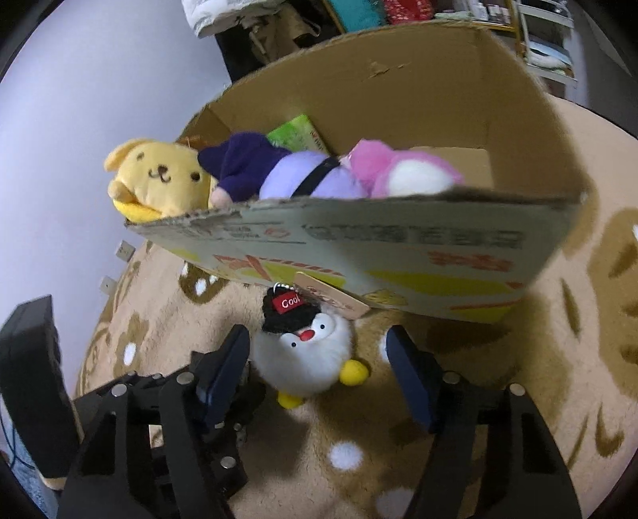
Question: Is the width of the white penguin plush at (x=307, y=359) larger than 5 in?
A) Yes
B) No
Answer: B

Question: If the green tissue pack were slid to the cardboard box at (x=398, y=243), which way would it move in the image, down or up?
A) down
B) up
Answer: A

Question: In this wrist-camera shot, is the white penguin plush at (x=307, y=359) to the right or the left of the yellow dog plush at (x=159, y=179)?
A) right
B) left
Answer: A

